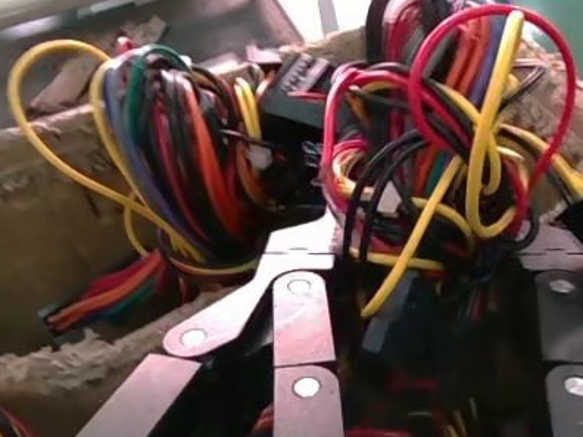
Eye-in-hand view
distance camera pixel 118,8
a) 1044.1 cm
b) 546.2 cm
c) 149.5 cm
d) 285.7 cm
c

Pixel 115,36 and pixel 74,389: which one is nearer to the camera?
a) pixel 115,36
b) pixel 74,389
b

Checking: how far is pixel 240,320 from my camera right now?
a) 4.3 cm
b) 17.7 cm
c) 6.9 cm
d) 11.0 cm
d

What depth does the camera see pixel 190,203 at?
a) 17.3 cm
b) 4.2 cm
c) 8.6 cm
a

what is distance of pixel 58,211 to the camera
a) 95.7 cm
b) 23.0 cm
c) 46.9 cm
b

